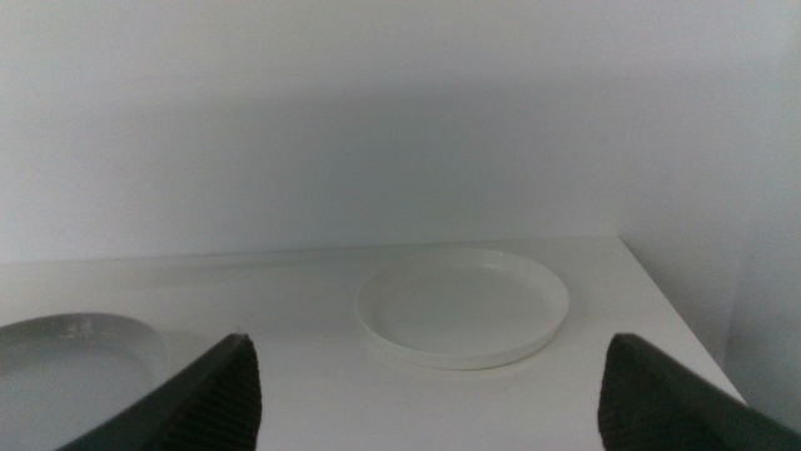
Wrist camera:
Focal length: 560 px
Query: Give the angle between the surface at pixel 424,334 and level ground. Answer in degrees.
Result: 1
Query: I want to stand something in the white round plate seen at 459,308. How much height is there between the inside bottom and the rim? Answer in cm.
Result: 1.5
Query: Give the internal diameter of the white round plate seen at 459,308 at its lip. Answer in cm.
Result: 17.5
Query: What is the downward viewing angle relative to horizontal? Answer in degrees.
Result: 22
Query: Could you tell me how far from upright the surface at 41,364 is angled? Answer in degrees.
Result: 88
